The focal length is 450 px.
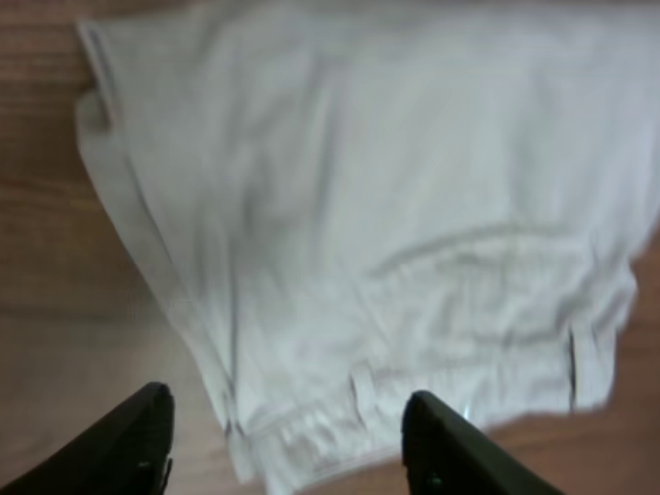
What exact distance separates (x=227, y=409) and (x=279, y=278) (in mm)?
99

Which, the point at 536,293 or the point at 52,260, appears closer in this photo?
the point at 52,260

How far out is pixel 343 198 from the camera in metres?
0.264

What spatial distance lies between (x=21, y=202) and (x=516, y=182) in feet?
0.940

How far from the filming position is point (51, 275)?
0.764 feet

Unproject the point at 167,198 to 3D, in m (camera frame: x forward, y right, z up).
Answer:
(0.236, -0.089, 0.027)

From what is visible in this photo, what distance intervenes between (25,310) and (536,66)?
0.324 m

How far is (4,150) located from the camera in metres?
0.207

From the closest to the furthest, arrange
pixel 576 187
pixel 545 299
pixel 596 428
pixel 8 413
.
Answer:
pixel 8 413
pixel 576 187
pixel 545 299
pixel 596 428

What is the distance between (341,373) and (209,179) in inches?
6.23

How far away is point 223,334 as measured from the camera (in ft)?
0.895

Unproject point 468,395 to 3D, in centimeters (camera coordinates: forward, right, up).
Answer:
(34.3, 10.3, -11.1)

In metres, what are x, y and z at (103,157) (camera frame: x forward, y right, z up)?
(0.221, -0.117, 0.047)

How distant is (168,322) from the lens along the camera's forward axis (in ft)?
0.855

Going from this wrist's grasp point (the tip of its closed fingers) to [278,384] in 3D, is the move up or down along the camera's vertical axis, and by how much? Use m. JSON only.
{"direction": "down", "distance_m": 0.057}

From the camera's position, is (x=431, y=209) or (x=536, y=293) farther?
(x=536, y=293)

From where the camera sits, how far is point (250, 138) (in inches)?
9.37

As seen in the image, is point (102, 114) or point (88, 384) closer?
point (102, 114)

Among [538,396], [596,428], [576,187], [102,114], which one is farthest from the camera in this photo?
[596,428]

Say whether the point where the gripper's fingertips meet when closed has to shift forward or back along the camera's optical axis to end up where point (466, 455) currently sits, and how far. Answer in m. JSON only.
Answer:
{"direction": "back", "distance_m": 0.028}

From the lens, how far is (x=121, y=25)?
8.02 inches

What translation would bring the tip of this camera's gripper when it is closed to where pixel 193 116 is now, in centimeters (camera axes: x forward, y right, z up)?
(13.2, -6.2, 10.2)

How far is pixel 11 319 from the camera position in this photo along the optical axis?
0.235 metres

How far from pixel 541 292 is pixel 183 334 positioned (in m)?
0.247

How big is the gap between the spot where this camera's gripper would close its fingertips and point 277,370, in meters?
0.204

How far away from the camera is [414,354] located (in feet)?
1.041
